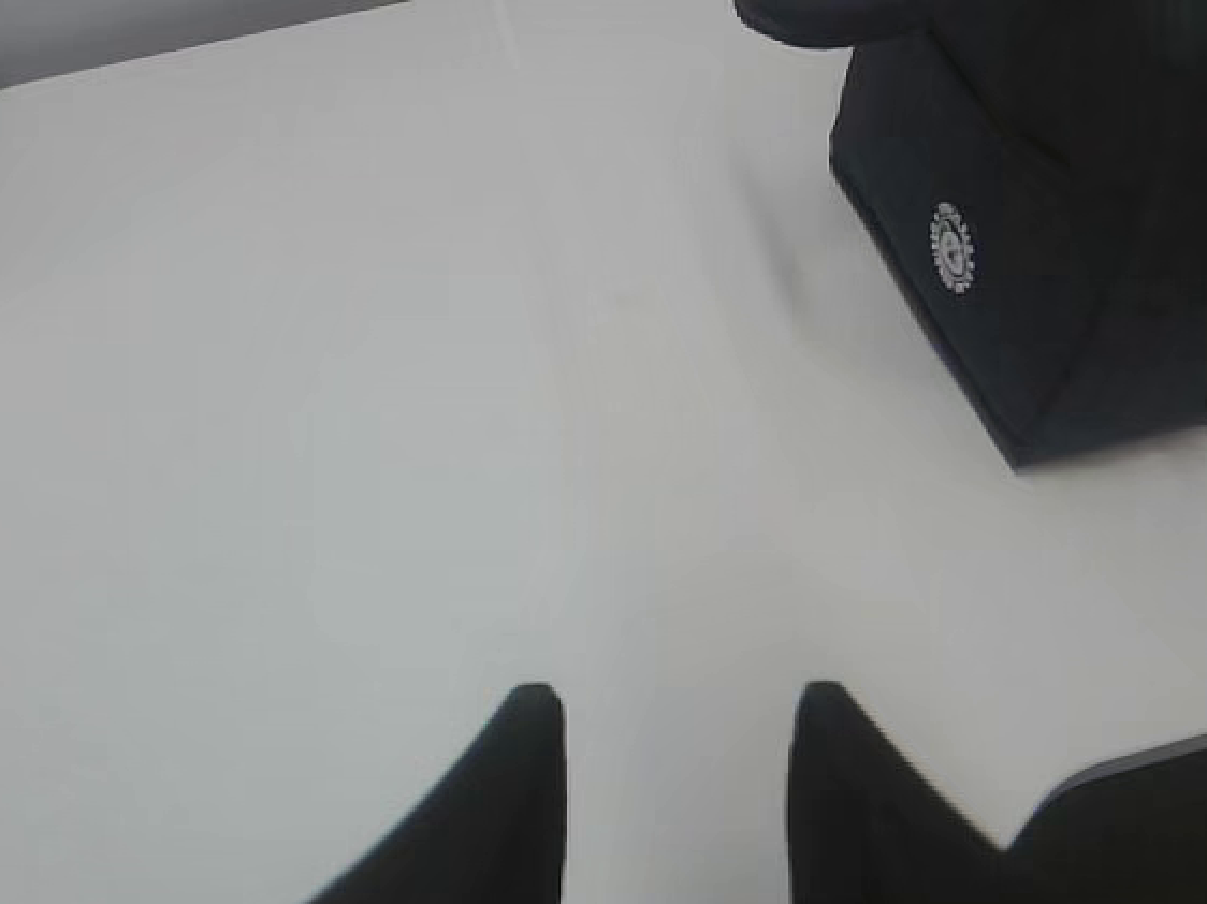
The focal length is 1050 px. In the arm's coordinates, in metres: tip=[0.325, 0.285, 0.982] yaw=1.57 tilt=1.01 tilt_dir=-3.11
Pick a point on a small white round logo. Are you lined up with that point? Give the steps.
Small white round logo: pixel (956, 245)
Spot straight below the gripper: below the picture
Gap right in the picture ≈ 0.104 m
Gap up in the picture ≈ 0.281 m
Picture right, in the arm's axes = (cos(yaw), sin(yaw)) = (cos(1.57), sin(1.57)) = (0.001, 1.000)
Picture up, in the arm's axes = (-sin(yaw), cos(yaw)) = (-1.000, 0.001)
Move = gap right × picture right + gap up × picture up = 0.104 × (0.001, 1.000) + 0.281 × (-1.000, 0.001) = (-0.281, 0.104) m
Target = tip + move = (0.325, 0.285) + (-0.281, 0.104) = (0.044, 0.389) m
Length of the move = √((-0.281)² + 0.104²) = 0.300 m
Lined up (within 0.02 m)? 0.300 ≥ 0.02, so no
